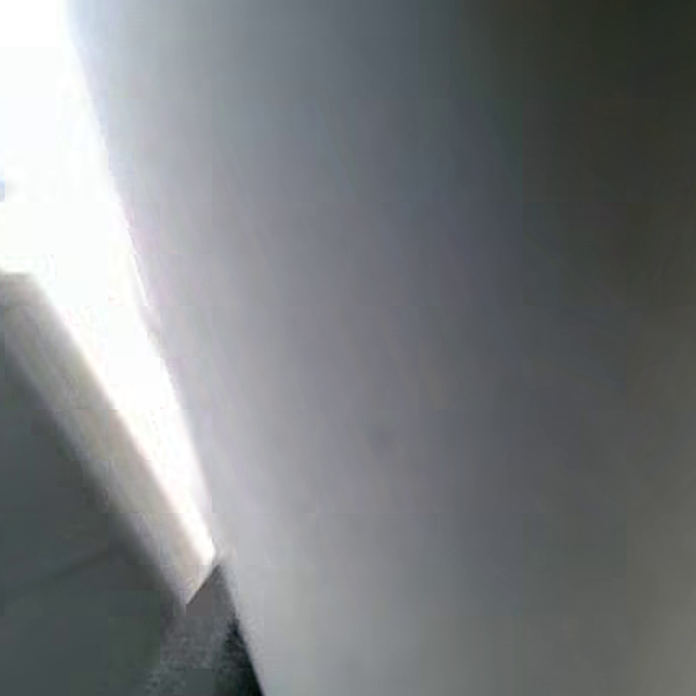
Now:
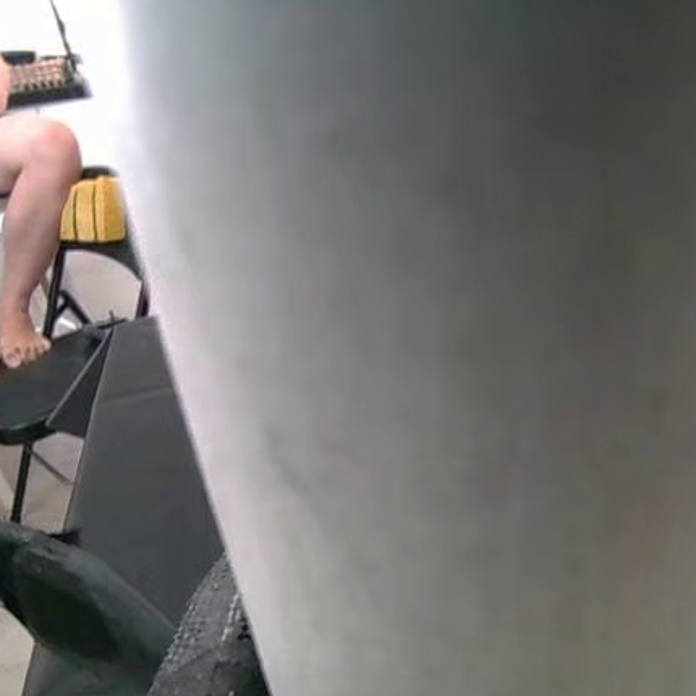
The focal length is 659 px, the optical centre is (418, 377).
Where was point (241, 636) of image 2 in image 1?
on the gripper
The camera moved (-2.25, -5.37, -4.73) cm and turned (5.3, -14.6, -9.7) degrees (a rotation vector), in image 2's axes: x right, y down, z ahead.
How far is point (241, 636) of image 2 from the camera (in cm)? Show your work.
Match in image 1: it moves with the camera, so can't triangulate
Estimated depth: about 6.4 cm
